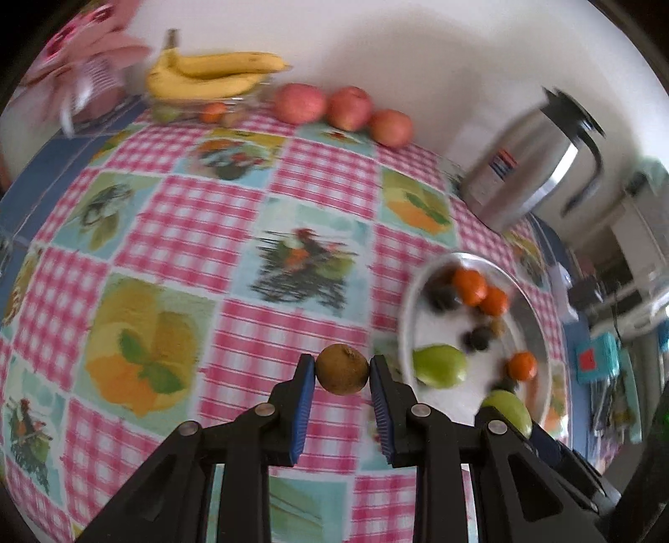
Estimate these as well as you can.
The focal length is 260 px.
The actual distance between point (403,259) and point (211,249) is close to 7.5 inches.
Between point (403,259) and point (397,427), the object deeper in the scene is point (403,259).
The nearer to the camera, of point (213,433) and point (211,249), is point (213,433).
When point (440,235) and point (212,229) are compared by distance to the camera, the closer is point (212,229).
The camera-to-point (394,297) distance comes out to 9.5 inches.
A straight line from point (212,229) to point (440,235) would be 10.3 inches long.
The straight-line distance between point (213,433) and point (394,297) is 8.0 inches.
